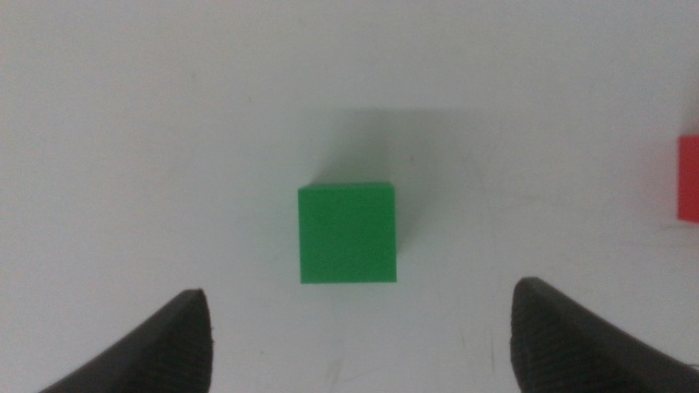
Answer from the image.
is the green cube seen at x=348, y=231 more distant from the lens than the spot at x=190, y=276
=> No
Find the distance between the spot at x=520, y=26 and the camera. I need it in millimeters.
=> 289 mm or so.
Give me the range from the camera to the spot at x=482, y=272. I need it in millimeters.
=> 294 mm, roughly.
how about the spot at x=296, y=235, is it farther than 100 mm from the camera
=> Yes
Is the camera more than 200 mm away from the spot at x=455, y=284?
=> Yes
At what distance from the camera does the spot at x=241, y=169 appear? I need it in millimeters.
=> 297 mm or so.
